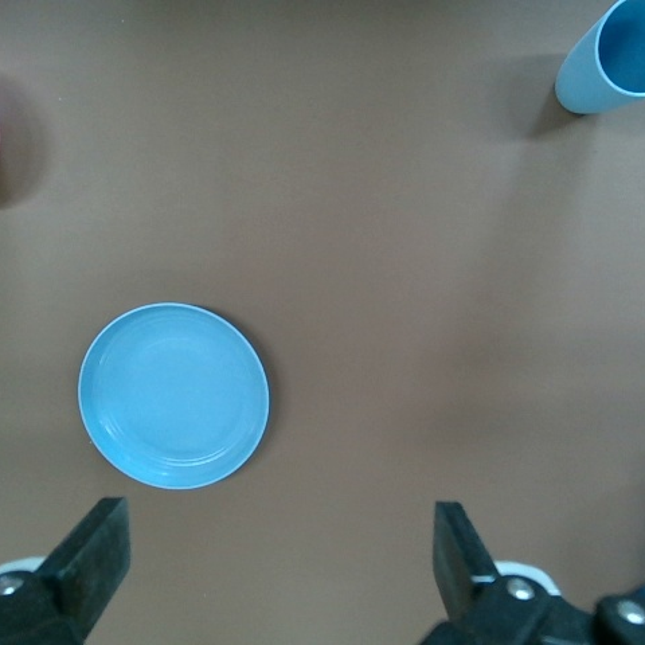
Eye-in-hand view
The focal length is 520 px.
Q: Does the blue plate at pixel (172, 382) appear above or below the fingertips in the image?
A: In the image, the blue plate at pixel (172, 382) is above the fingertips.
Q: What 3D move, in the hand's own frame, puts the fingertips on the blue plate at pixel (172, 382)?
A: It's 0.143 m to the left, 0.047 m down and 0.389 m forward in the gripper's frame.
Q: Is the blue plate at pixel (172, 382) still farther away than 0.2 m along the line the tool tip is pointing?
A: yep
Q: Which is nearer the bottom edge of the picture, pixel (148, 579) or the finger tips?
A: Pixel (148, 579) is nearer the bottom of the picture than the finger tips.
